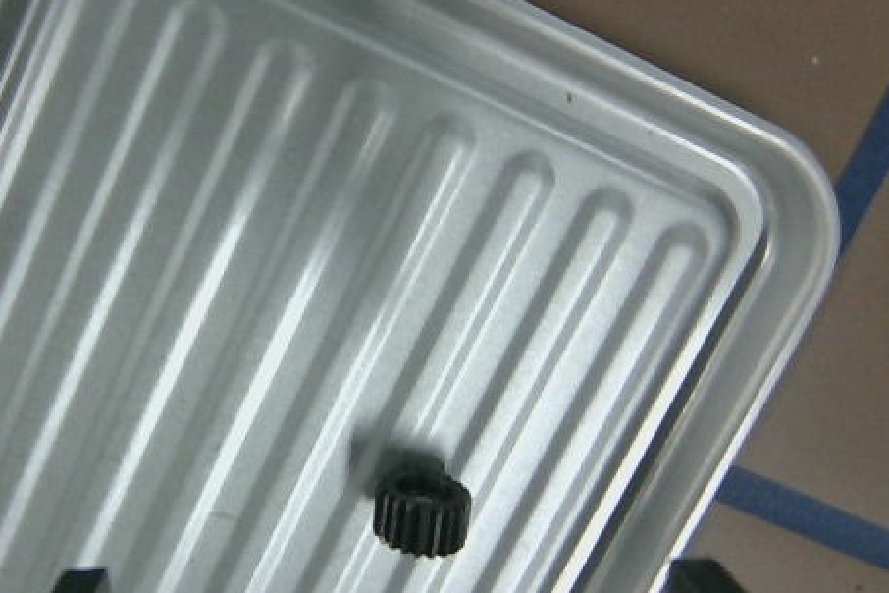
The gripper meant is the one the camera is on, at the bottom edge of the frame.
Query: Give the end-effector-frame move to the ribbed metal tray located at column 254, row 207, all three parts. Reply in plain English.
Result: Looks like 26 mm to the left, 63 mm up and 51 mm forward.
